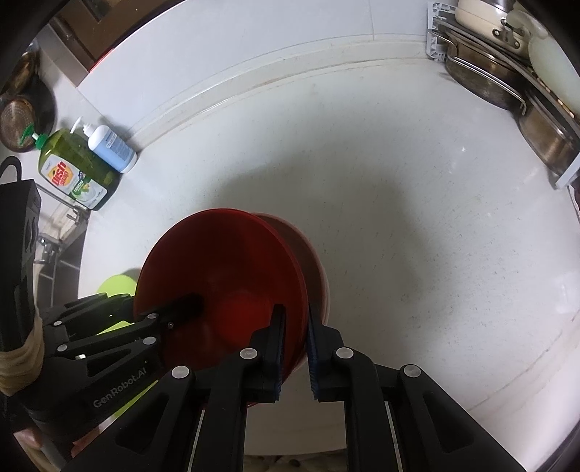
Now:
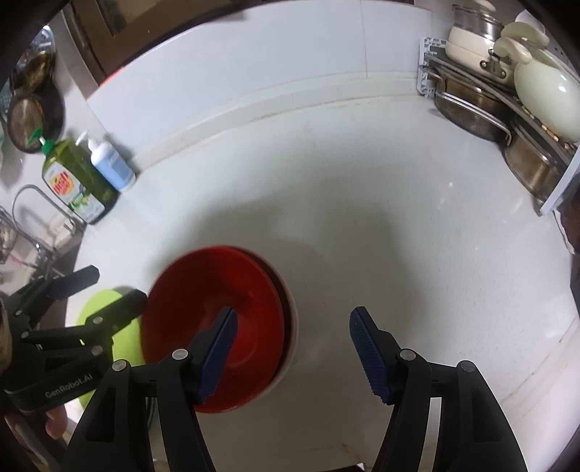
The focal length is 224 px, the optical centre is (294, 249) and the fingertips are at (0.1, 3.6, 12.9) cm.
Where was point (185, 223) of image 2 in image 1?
[193, 197]
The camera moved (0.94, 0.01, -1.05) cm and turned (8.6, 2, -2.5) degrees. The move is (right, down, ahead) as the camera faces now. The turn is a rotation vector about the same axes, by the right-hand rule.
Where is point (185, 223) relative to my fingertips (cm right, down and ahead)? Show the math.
In image 1: (193, 197)
Lens distortion: small
Corrected for the turn = (193, 197) rotated by (-8.6, -2, 2.5) degrees = (188, 226)
Disparity in x = 188 − 185 = 3 px, too small to triangulate
Estimated depth ≈ 29.5 cm
Right of the camera ≈ -15.7 cm
Down from the camera ≈ -3.7 cm
From the fingertips = (right, down, depth) − fingertips = (-15.7, -3.7, 29.5) − (0.1, 3.6, 12.9) = (-15.8, -7.3, 16.6) cm
Between the fingers? no
